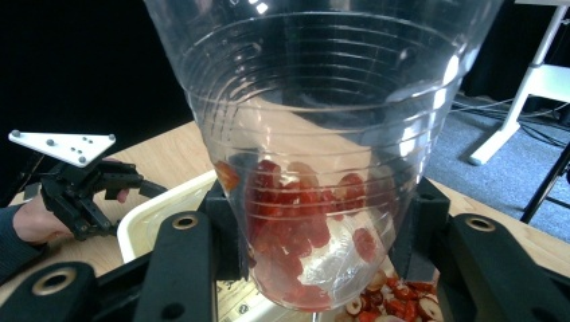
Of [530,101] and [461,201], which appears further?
[530,101]

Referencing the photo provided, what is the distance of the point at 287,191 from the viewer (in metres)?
0.063

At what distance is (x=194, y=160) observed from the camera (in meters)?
0.573

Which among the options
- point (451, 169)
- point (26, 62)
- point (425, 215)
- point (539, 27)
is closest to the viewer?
point (425, 215)

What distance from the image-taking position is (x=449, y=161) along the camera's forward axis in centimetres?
145.1

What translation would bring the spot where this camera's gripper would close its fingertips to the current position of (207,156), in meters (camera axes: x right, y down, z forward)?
(-0.161, -0.015, 0.468)

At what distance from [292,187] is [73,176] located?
378 millimetres

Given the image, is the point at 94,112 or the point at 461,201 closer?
the point at 461,201

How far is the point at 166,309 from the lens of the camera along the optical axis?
0.047 metres

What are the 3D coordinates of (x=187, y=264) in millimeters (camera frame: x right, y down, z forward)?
(-19, 20, 56)

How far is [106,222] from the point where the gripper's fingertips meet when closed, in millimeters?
323

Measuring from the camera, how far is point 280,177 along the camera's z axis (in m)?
0.061

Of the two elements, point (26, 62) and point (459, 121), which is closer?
point (26, 62)

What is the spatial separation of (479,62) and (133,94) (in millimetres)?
1947

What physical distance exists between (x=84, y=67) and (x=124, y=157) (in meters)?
0.470

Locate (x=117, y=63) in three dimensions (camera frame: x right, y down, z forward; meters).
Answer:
(-0.536, -0.313, 0.933)

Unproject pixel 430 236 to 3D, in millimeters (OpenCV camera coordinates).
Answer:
(39, 20, 77)

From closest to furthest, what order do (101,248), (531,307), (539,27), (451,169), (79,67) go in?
(531,307) → (101,248) → (79,67) → (451,169) → (539,27)

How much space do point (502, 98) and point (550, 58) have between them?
0.354 meters

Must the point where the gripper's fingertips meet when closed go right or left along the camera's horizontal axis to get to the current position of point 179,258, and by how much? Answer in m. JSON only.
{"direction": "left", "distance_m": 0.030}

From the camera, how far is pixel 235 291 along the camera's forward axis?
34.5 cm

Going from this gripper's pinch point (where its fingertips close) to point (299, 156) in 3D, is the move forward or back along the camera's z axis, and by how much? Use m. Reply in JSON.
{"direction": "back", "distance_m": 0.054}

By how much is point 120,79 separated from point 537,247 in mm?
1109

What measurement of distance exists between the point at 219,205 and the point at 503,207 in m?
1.455

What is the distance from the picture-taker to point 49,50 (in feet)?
2.615

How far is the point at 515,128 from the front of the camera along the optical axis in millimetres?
1571

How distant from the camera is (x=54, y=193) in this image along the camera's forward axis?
12.99 inches
